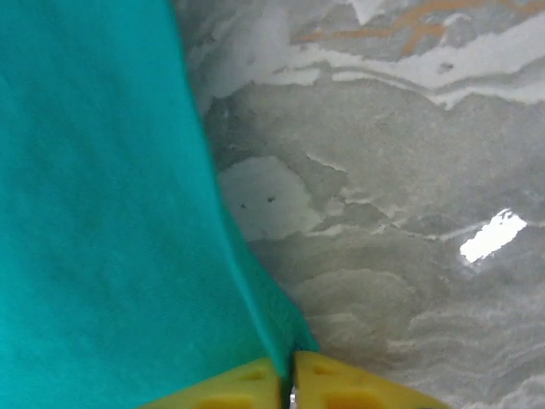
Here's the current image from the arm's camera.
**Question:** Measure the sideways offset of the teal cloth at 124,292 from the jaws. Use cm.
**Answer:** Left 4.0 cm

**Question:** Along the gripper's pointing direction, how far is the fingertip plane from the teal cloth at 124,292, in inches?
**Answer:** About 0.3 in

